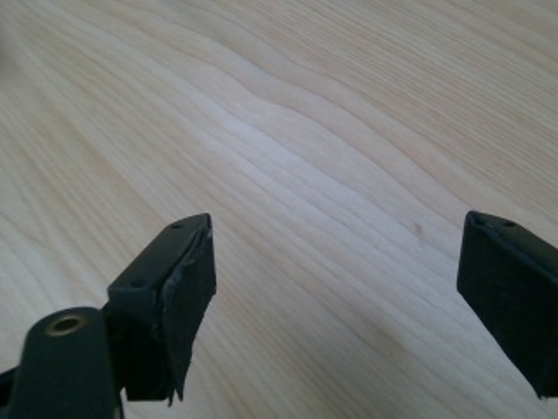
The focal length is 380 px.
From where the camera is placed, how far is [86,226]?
0.522 feet

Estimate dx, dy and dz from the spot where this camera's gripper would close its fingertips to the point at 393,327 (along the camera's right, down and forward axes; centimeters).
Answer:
(2.5, 3.6, 2.4)

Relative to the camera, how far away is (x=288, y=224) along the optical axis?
6.06 inches

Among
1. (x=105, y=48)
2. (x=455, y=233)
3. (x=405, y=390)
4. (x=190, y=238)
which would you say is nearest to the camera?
(x=190, y=238)

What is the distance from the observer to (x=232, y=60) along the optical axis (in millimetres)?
192

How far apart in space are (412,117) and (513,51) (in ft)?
0.234

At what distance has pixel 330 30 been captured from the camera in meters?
0.197

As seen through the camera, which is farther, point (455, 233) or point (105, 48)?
point (105, 48)

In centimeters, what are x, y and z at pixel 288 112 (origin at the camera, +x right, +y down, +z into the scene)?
(0.5, -4.5, 17.6)

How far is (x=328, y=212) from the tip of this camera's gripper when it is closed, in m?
0.044

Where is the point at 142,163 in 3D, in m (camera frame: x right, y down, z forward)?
(-0.059, -0.020, 0.169)

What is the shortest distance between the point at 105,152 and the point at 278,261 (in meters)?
0.092

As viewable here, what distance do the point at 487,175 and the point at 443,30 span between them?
0.287 feet

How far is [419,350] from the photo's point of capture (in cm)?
13.2

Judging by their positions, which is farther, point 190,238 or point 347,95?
point 347,95

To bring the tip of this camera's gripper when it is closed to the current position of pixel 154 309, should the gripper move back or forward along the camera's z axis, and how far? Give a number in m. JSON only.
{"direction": "back", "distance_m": 0.045}

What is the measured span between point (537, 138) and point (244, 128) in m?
0.133

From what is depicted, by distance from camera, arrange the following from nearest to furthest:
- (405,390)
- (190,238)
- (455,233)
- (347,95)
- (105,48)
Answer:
(190,238)
(405,390)
(455,233)
(347,95)
(105,48)

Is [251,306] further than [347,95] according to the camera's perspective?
No

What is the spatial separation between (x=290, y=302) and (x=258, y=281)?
0.014m

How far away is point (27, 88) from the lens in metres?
0.190

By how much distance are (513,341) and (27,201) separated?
18.0 cm

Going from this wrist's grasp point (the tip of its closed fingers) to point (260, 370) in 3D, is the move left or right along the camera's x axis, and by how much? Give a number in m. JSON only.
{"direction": "left", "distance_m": 0.023}

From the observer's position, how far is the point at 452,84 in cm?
17.8

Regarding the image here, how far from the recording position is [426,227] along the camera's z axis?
0.150m

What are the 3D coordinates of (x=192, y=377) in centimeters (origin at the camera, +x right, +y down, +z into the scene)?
(-3.0, 5.8, 13.3)

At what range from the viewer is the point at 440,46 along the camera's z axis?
0.189 meters
